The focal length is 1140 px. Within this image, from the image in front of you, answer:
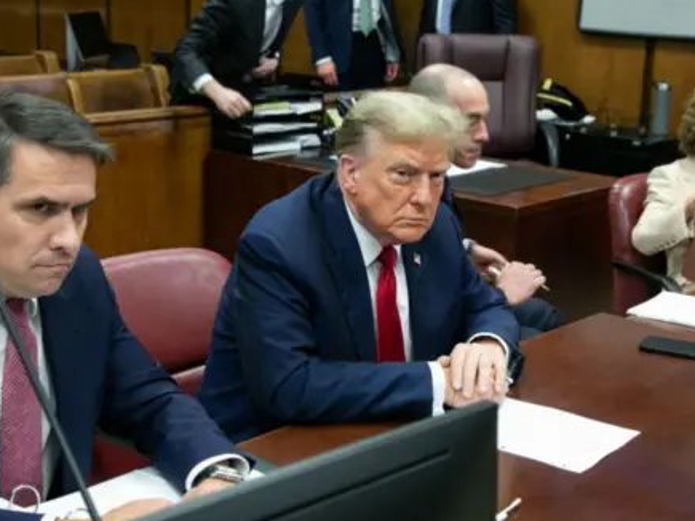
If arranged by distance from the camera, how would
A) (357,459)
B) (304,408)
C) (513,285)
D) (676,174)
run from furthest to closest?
1. (676,174)
2. (513,285)
3. (304,408)
4. (357,459)

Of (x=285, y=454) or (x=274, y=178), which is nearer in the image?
(x=285, y=454)

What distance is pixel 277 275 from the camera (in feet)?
6.12

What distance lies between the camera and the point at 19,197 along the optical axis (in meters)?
1.41

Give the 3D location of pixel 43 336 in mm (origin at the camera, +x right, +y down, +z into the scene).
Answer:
(-416, 104, 1567)

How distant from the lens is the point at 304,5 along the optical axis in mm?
5720

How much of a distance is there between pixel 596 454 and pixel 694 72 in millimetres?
4208

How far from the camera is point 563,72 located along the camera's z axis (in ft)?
19.4

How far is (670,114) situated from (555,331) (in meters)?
3.59

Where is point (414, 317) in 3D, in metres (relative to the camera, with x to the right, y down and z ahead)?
(0.12, 0.10, 2.01)

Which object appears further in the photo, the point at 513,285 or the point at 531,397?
the point at 513,285

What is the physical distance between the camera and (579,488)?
1.48 metres

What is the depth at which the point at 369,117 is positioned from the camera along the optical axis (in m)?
1.93

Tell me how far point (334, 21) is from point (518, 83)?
113 centimetres

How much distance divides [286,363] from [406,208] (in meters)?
0.34

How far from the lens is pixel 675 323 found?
7.32 ft

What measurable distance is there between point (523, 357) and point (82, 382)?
0.77 meters

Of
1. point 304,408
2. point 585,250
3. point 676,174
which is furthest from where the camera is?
point 585,250

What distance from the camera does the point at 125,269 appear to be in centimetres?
207

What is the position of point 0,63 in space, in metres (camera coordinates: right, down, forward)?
(-1.61, -0.92, 5.30)

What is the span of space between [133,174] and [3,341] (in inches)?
98.5

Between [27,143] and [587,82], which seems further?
[587,82]

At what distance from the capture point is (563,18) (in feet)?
19.2
